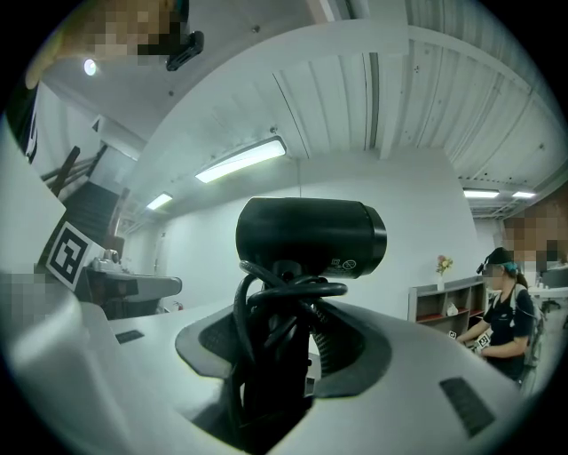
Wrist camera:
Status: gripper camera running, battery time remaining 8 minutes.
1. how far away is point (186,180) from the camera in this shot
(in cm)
Around 195.2 cm.
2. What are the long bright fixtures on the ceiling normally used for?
Lighting the room
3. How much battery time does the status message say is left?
8 minutes
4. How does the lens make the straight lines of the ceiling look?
Curved, with fisheye distortion
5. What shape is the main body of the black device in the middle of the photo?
Roughly cylindrical
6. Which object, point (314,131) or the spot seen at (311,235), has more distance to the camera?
Point (314,131).
